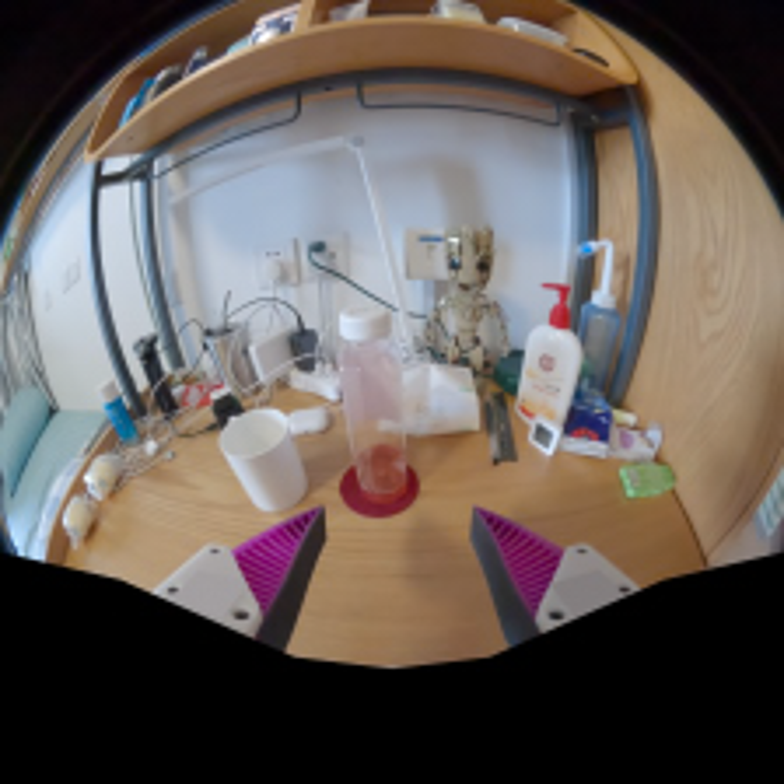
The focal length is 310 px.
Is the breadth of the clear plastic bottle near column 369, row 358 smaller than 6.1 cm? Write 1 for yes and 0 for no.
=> 1
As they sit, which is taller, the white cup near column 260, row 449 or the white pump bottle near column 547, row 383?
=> It's the white pump bottle.
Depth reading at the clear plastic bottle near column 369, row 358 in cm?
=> Maybe 21.9 cm.
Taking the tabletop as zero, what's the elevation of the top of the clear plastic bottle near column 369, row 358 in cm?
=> It reaches 19.3 cm.
